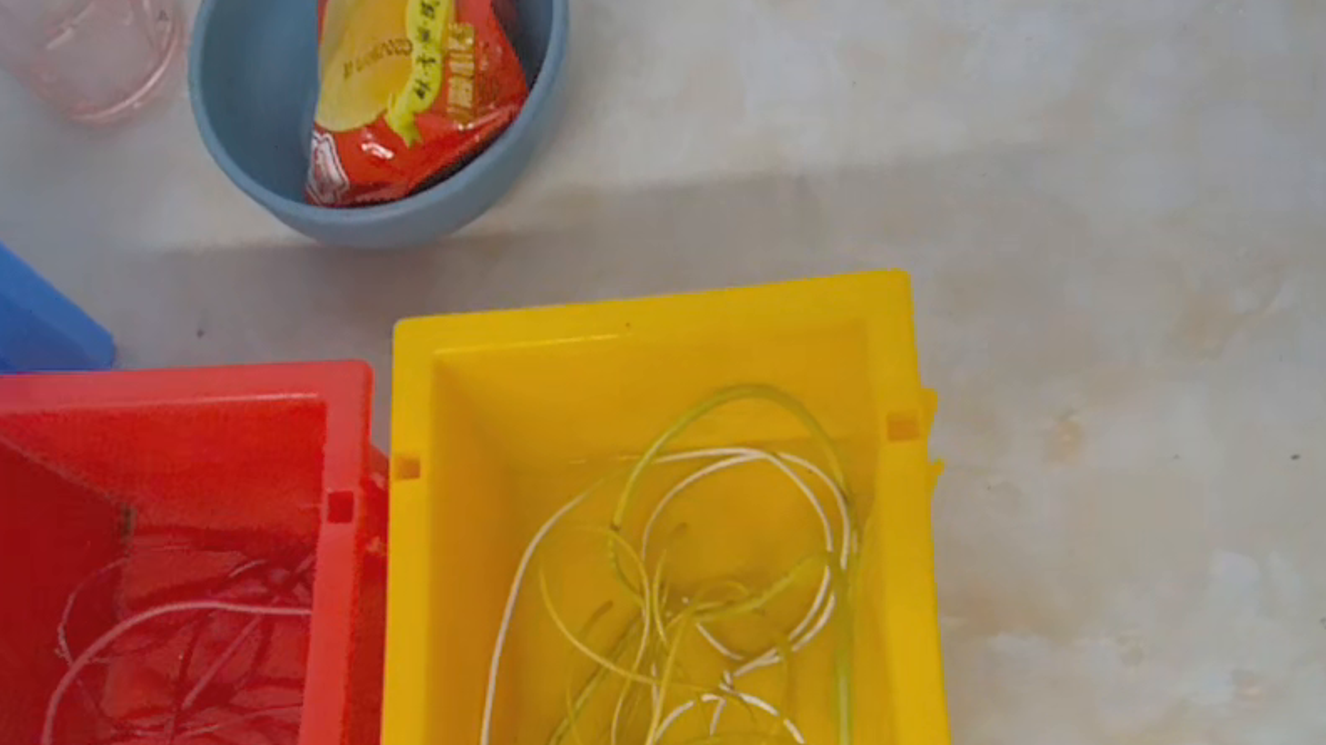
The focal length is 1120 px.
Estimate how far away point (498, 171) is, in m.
0.318
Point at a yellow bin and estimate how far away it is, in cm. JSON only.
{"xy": [536, 395], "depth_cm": 27.7}
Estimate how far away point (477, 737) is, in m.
0.277
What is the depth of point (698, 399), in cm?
27.5
